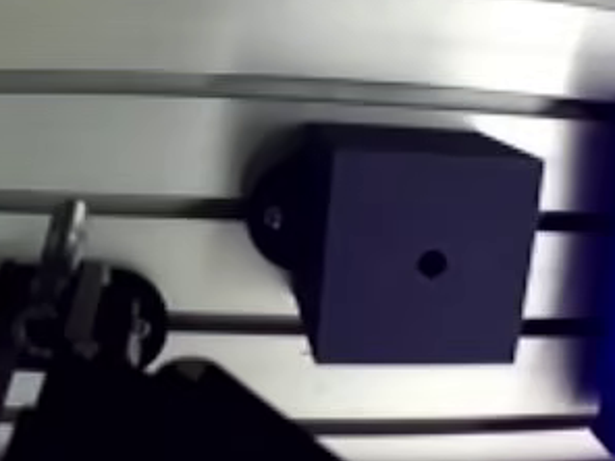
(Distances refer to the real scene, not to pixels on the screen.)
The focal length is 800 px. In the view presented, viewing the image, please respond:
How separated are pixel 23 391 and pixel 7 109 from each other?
0.407 ft

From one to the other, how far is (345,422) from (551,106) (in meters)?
0.17

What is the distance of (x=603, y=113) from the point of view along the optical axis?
0.34m

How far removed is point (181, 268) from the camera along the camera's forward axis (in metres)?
0.33

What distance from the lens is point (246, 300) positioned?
33.5 centimetres

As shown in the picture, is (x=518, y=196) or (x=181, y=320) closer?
(x=518, y=196)

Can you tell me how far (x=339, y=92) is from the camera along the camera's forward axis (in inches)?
12.76

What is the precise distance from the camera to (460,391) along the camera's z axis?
360 millimetres

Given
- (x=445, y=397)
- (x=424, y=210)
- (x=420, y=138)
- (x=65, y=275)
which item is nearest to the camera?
(x=65, y=275)

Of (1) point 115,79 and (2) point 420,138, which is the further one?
(1) point 115,79

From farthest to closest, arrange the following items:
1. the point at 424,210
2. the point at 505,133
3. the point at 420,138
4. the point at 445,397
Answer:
the point at 445,397, the point at 505,133, the point at 420,138, the point at 424,210

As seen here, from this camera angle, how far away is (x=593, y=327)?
0.37 m

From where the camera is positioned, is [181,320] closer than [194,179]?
No

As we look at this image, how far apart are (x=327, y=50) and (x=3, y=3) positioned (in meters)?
0.13

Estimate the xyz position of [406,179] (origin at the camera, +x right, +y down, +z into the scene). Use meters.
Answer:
(0.032, -0.016, 0.257)

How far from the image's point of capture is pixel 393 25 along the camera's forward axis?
12.32 inches

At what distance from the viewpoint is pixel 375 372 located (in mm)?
352

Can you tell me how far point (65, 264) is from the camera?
6.91 inches

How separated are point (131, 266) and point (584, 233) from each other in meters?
0.20

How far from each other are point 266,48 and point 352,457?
0.19 metres

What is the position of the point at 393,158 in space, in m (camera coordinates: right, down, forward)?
(0.028, -0.023, 0.254)

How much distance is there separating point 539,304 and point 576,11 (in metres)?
0.13

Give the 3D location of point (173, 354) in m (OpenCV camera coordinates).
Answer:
(-0.057, 0.053, 0.337)
